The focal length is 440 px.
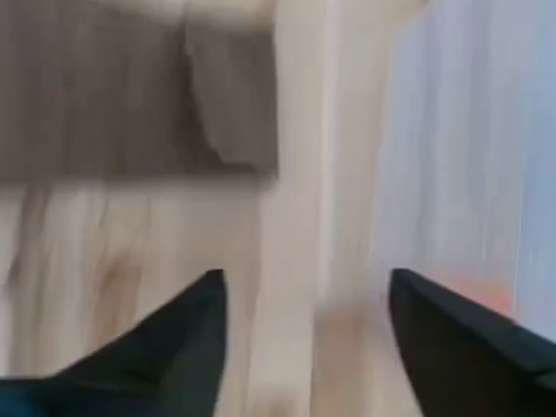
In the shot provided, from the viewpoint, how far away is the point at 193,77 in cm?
25.7

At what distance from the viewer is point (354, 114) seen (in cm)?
28.7

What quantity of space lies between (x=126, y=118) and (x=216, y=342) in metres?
0.19

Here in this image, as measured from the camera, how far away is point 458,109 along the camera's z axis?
1.022 ft

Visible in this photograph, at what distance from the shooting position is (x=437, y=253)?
299 millimetres

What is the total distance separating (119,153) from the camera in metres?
0.24

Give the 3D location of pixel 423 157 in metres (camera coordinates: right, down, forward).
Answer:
(0.099, -0.035, 0.300)

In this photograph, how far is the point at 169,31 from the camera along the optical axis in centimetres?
25.5

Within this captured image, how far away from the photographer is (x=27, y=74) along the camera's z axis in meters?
0.23

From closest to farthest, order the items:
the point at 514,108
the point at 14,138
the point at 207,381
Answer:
the point at 207,381 < the point at 14,138 < the point at 514,108

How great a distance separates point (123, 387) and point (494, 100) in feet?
1.10

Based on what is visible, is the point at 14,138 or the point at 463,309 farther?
the point at 14,138

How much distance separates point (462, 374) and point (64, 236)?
213 millimetres

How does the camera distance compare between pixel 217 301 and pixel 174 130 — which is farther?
pixel 174 130

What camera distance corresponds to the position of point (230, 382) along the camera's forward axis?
25.1cm

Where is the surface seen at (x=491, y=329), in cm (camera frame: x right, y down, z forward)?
(3.6, 2.0, 7.3)

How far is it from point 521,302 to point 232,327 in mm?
214

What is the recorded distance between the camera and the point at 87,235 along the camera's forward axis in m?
0.23

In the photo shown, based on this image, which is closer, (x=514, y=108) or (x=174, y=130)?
(x=174, y=130)

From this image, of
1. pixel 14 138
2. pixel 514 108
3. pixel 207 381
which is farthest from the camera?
pixel 514 108

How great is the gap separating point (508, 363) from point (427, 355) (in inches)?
0.97

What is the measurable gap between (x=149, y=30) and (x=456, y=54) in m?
0.21

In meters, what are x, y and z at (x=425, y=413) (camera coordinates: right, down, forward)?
(0.030, 0.042, 0.088)
